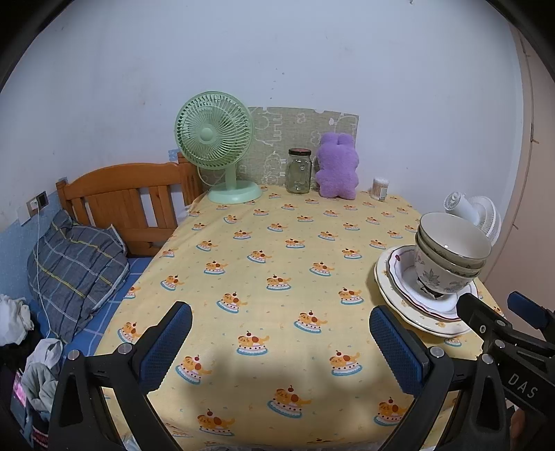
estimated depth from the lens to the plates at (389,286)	264 mm
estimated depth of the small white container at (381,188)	635 mm
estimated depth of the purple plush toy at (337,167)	603 mm
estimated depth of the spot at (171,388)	172 mm
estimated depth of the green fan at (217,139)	455 mm
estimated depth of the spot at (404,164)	673 mm
